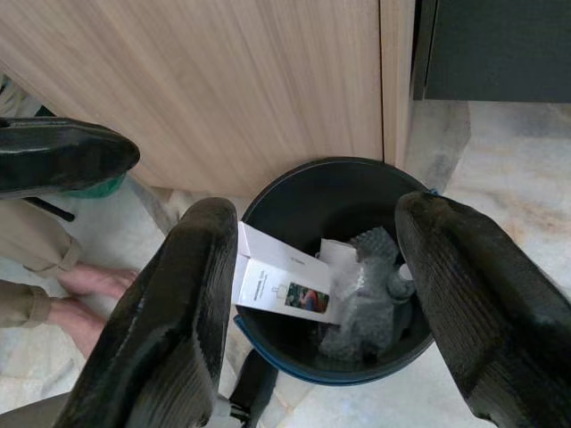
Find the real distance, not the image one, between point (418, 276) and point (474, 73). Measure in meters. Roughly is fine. Estimated: 0.52m.
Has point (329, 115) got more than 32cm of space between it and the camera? yep
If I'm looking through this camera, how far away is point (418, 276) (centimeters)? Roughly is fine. That's 9cm.
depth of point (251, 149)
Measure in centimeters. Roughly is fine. About 55cm.
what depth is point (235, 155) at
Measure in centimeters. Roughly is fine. Depth: 59cm.
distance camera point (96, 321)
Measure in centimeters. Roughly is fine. 76cm from the camera.
